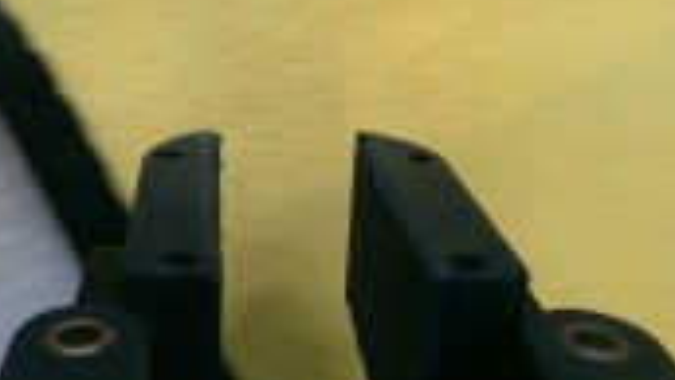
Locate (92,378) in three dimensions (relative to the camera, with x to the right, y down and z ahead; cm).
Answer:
(-1.9, 1.4, 6.4)

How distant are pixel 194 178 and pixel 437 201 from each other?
0.026 meters

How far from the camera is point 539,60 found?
0.499 feet

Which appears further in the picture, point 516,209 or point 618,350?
point 516,209

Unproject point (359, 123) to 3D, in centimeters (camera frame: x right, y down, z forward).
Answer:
(0.3, -1.1, 13.9)

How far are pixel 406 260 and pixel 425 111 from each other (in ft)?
0.214

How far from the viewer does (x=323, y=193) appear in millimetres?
122

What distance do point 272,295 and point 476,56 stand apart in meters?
0.063

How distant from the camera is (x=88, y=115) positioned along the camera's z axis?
0.138 metres

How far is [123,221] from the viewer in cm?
12.3

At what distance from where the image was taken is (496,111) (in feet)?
0.479

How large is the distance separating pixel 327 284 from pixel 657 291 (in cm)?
5.1

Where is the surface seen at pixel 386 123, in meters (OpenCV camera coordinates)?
(0.007, -0.011, 0.142)

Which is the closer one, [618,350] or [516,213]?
[618,350]

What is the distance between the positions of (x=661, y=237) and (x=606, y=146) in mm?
17

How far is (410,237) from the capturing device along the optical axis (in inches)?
3.24

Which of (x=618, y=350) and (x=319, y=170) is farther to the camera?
(x=319, y=170)

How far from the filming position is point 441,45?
15.2 cm

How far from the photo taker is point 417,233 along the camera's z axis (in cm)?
8.3

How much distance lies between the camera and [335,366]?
0.347 ft
